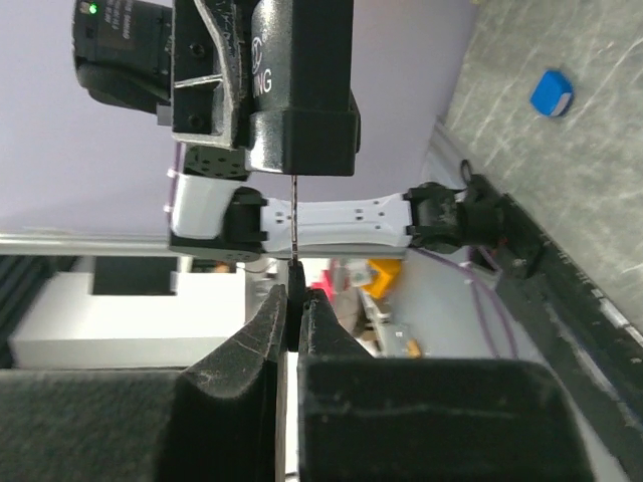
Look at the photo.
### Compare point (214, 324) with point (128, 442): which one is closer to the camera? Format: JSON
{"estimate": "point (128, 442)"}

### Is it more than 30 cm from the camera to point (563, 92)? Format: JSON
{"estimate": true}

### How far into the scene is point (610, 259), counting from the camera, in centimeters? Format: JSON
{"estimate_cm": 44.1}

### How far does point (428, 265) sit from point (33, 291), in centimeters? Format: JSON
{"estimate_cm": 381.8}

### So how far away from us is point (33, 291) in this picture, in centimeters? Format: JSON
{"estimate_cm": 361.1}

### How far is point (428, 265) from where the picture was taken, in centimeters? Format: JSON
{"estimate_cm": 86.2}

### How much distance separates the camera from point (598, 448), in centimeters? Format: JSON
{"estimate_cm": 44.7}

